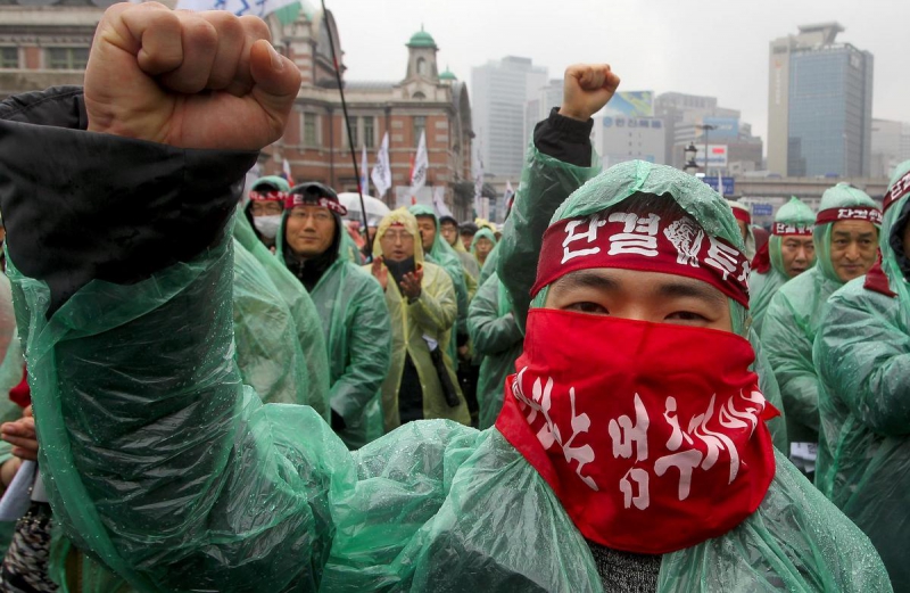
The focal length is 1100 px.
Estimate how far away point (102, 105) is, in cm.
66.5
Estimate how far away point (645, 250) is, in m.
0.86
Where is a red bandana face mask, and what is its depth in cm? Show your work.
Position in the image: (642, 427)
Edges: (519, 361), (764, 493)
Apparent span = sqrt((764 - 519)^2 + (493 - 361)^2) = 278 px
True span ≈ 21.8 cm
Depth = focal length * true span / apparent span = 1100 * 21.8 / 278 = 86.3 cm
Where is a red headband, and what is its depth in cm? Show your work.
Position in the image: (643, 250)
Edges: (545, 241), (747, 260)
Apparent span = sqrt((747 - 545)^2 + (260 - 241)^2) = 203 px
True span ≈ 16.3 cm
Depth = focal length * true span / apparent span = 1100 * 16.3 / 203 = 88.3 cm
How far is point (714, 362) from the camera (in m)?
0.86
